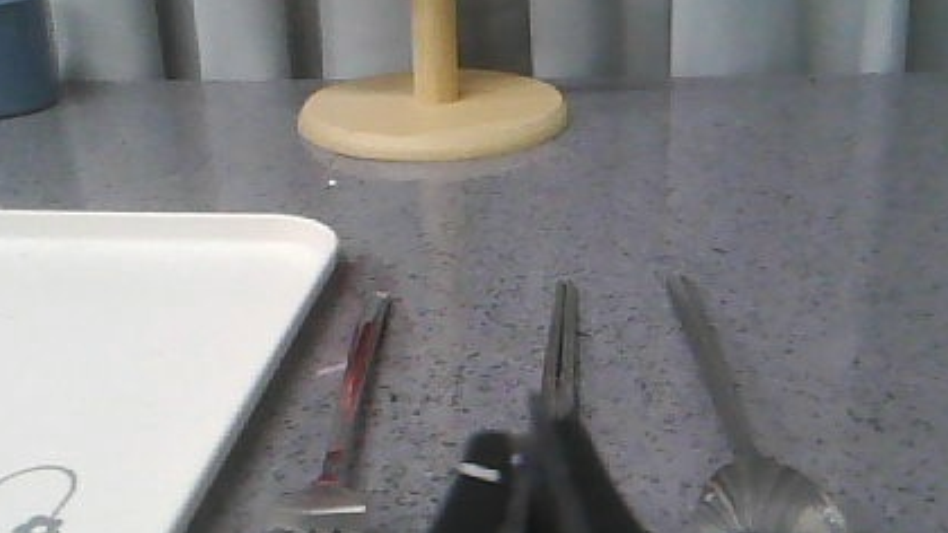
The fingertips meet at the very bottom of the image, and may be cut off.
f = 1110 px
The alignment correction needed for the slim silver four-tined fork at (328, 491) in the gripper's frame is 5.3 cm left and 10.2 cm down.
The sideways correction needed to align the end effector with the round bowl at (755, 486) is 5.8 cm right.
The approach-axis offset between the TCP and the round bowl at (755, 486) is 14.4 cm.
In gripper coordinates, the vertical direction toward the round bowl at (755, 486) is down.
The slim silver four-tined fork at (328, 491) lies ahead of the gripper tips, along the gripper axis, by 15.0 cm.
